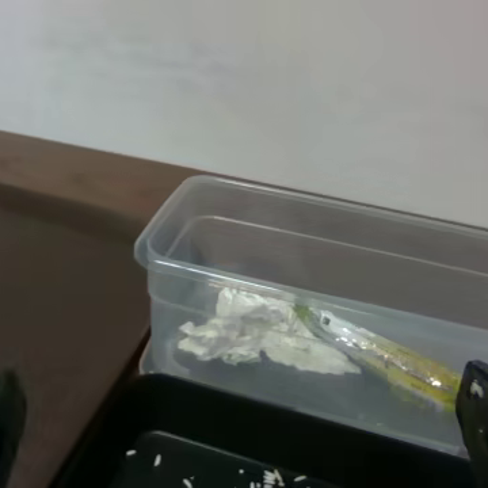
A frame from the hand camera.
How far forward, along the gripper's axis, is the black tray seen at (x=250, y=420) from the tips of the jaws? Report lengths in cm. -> 11.5 centimeters
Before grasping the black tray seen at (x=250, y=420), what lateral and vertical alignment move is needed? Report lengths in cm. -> right 1.0 centimeters; down 12.7 centimeters
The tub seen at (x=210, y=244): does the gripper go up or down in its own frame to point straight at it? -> down
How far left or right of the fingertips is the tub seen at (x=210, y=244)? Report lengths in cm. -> left 1.9 centimeters
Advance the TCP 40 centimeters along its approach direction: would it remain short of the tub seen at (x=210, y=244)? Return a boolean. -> false
